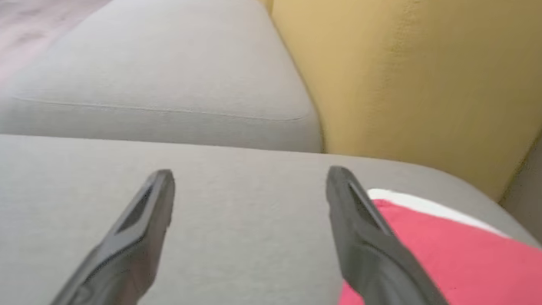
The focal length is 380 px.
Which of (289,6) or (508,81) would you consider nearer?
(508,81)

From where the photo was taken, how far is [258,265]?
29.1 cm

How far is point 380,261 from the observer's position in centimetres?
7.8

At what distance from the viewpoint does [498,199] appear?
70.1 cm

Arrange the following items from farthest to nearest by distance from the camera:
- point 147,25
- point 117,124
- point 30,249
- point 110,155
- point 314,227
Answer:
point 147,25 > point 117,124 > point 110,155 > point 314,227 > point 30,249

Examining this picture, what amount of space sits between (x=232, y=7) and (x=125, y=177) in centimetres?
98.2

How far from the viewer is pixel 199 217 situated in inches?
12.71

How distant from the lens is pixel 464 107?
1.899ft

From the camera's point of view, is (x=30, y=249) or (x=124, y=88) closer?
(x=30, y=249)

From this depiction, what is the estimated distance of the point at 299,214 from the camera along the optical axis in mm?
353

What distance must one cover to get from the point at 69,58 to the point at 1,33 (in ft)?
5.221

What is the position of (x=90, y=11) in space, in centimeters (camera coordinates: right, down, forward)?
(-120.2, -94.1, 241.8)

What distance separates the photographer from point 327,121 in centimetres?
69.8

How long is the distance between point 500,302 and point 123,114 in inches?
21.33

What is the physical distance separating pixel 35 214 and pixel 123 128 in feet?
1.042

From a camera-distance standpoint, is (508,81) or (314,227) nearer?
(314,227)

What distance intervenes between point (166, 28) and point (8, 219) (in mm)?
691

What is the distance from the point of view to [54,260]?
257 mm

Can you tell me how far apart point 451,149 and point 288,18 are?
72.2 centimetres

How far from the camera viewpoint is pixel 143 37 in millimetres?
805

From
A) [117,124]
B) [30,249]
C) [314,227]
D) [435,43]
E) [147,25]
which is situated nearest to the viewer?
[30,249]

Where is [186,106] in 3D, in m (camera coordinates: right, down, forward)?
(-0.139, -0.076, 0.616)

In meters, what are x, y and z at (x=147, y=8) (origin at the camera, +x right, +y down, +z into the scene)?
(-0.351, -0.409, 1.044)
